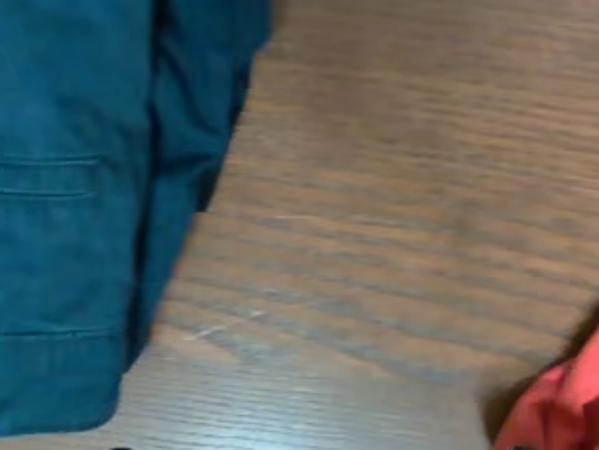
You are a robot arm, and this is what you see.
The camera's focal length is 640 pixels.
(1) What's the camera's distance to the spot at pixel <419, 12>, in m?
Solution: 0.300
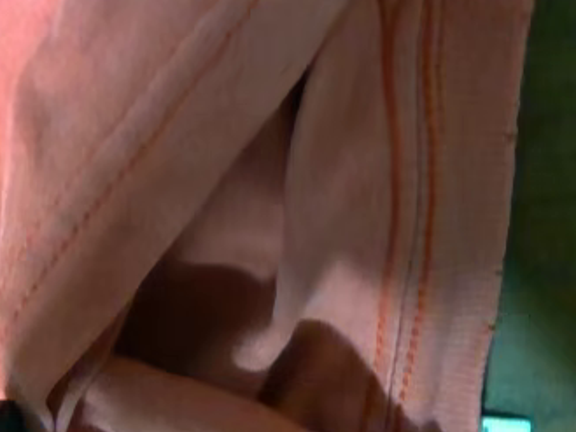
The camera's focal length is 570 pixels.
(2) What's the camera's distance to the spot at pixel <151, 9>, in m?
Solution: 0.091
